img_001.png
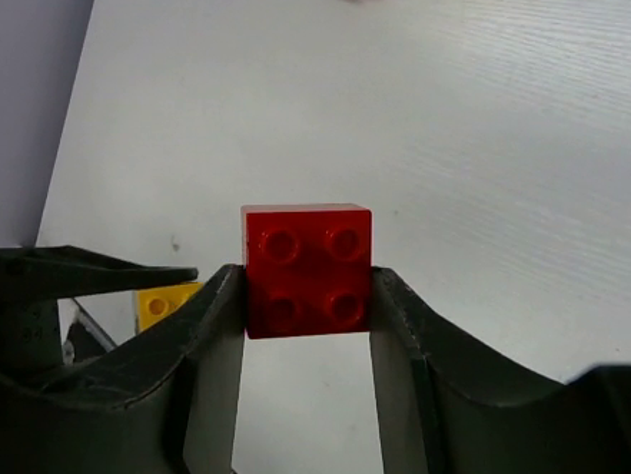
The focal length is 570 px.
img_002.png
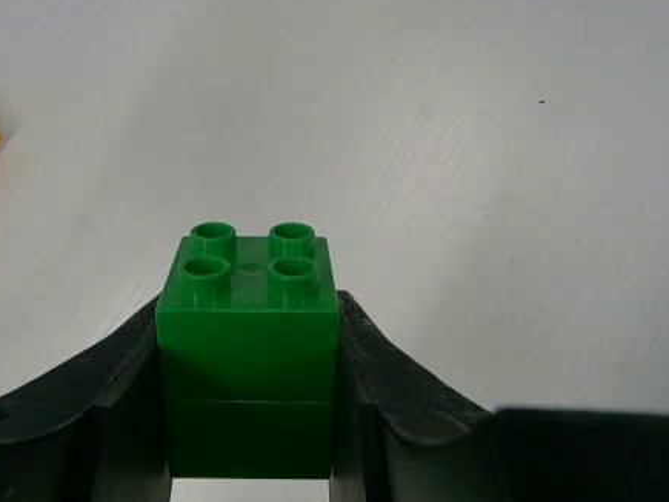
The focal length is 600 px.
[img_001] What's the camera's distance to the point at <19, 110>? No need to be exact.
It's roughly 705 millimeters from the lens.
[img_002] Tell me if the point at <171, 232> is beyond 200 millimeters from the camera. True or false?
true
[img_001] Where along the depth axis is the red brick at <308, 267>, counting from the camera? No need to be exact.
Close to 140 millimeters.
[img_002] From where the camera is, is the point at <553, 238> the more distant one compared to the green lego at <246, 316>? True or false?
true
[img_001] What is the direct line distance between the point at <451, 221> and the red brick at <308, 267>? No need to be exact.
Roughly 241 millimeters.
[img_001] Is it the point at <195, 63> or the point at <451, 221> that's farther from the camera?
Probably the point at <195, 63>.
